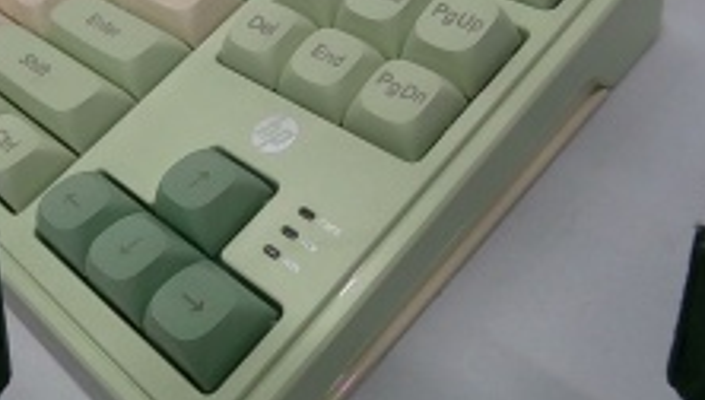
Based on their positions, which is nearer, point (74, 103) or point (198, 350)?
point (198, 350)

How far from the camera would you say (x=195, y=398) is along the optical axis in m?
0.113

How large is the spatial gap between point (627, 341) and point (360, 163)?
5.9cm

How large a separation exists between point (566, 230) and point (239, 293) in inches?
2.80

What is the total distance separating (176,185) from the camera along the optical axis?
0.131 meters

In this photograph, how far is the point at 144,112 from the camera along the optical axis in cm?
15.2

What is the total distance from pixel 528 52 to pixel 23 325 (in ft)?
0.408

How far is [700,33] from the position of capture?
0.580 feet

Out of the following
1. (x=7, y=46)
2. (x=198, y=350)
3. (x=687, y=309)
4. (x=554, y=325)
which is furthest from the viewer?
(x=7, y=46)

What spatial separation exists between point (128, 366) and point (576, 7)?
0.113 m

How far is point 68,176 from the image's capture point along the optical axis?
0.475 ft

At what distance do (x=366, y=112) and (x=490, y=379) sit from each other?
55mm

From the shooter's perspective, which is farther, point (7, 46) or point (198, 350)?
point (7, 46)

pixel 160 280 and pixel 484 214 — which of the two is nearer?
pixel 160 280

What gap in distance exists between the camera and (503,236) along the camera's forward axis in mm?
150

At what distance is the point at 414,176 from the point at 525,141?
2.8 centimetres

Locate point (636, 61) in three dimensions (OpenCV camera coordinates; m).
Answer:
(0.067, -0.033, 0.173)

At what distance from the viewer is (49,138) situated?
0.148 meters

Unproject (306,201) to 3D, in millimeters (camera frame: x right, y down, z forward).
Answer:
(-9, 0, 131)

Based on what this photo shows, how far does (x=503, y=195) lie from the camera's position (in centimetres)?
14.8

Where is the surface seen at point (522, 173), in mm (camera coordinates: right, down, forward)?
(35, -6, 150)

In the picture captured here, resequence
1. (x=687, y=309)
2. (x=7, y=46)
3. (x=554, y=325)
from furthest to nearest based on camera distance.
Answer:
(x=7, y=46) → (x=554, y=325) → (x=687, y=309)

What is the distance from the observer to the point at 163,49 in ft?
0.519
